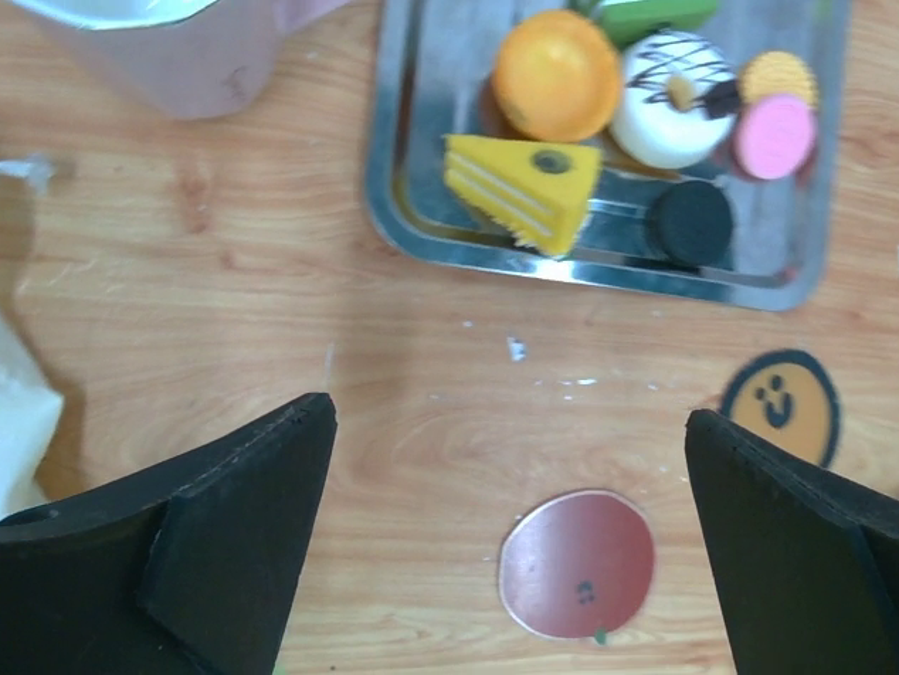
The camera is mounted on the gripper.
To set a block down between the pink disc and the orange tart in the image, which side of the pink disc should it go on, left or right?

left

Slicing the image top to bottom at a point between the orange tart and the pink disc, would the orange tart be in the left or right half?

left

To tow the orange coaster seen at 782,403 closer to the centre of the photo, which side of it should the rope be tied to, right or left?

left

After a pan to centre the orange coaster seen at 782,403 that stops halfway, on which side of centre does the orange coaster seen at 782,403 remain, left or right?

right

